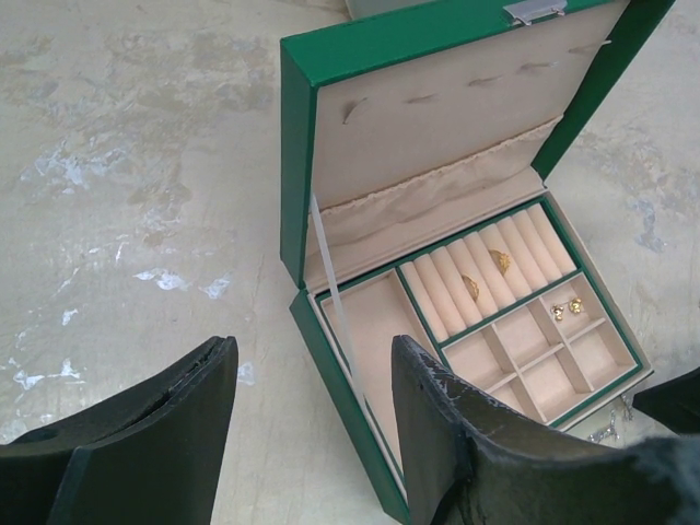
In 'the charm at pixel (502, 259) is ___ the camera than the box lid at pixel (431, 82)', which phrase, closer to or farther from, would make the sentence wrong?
closer to

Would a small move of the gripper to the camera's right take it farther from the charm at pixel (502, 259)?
no

